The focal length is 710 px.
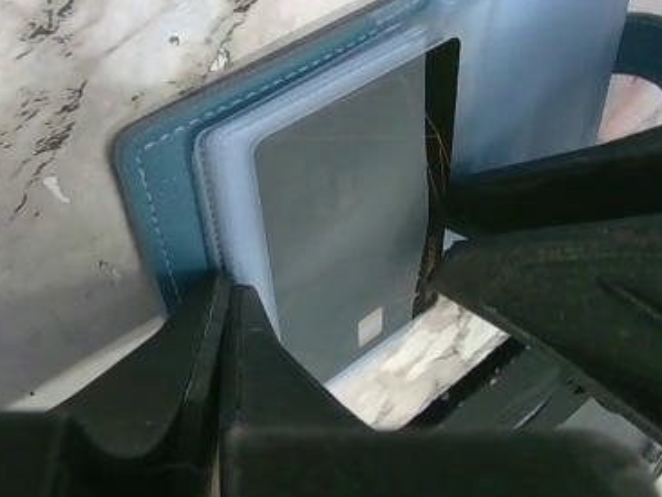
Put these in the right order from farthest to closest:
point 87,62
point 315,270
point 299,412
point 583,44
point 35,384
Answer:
point 583,44, point 315,270, point 35,384, point 87,62, point 299,412

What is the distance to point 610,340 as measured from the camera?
0.561 ft

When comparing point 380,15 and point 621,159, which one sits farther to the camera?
point 621,159

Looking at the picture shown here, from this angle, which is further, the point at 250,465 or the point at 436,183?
the point at 436,183

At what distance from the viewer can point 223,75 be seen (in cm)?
12.5

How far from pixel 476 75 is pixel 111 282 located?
0.315ft

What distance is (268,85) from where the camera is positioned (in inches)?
5.09

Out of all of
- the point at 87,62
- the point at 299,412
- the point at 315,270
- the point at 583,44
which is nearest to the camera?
the point at 299,412

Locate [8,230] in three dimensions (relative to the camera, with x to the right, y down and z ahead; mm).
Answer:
(-52, -3, 110)

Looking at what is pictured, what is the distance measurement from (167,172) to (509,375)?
259mm

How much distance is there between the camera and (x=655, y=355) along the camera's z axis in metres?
0.17

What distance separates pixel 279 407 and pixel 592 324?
109mm

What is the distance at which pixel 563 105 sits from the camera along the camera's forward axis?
0.20 metres

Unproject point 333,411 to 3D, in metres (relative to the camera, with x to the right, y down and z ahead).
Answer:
(0.000, 0.019, 0.084)

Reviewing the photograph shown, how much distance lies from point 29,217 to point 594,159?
0.13 m

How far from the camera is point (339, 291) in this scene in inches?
6.82

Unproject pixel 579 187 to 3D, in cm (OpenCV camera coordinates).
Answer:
(6.0, -1.5, 18.0)

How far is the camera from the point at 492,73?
17.2cm

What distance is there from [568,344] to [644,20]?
10.9cm

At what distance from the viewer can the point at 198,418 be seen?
0.266 ft

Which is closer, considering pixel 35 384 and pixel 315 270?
pixel 35 384

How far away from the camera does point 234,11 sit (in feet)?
0.39

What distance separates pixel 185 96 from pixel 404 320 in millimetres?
105
